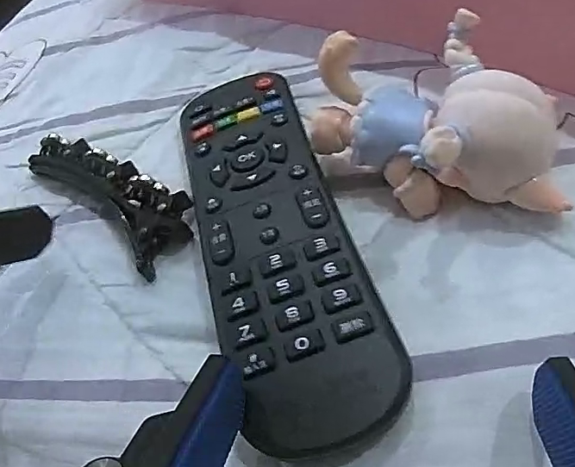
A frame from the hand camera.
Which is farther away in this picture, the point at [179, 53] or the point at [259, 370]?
The farther one is the point at [179, 53].
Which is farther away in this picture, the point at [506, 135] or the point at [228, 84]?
The farther one is the point at [228, 84].
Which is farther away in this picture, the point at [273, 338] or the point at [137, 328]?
The farther one is the point at [137, 328].
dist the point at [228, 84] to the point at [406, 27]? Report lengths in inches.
Close to 3.0 inches.
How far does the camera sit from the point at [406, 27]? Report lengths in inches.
The depth is 7.9 inches.
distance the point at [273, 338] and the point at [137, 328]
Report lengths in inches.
Close to 2.0 inches.
